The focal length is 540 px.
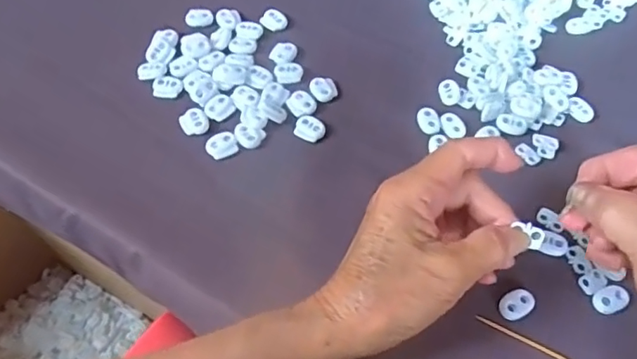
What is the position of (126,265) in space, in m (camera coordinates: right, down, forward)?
(-0.127, 0.056, 0.356)

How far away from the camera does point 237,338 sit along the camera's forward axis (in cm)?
26.6

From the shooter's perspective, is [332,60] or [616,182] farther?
[332,60]

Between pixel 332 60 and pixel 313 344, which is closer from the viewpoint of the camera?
pixel 313 344

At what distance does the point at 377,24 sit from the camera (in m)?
0.466

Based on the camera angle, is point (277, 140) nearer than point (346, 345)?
No

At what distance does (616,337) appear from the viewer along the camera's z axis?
0.325m

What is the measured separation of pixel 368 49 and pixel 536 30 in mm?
141

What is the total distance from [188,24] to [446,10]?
221 millimetres

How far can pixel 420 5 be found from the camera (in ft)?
1.557

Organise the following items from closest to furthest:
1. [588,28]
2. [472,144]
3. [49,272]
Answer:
[472,144] → [588,28] → [49,272]

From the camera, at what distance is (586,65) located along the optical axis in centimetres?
44.2

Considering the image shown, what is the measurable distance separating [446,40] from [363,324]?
0.279 m

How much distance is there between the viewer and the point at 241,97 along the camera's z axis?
16.14 inches

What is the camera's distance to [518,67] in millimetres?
426

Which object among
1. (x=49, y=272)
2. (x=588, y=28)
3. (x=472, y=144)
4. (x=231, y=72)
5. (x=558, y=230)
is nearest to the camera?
(x=472, y=144)

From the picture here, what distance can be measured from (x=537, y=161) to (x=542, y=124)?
0.115 ft

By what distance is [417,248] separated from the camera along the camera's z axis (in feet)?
0.869

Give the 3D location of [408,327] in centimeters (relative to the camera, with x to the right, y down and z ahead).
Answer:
(4.4, 7.2, 26.3)

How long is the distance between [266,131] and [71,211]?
0.146 meters

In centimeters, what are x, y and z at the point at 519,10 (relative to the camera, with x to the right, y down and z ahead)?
(16.9, -14.2, 45.3)

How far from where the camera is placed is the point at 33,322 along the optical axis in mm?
793

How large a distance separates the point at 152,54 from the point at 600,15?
1.254 ft
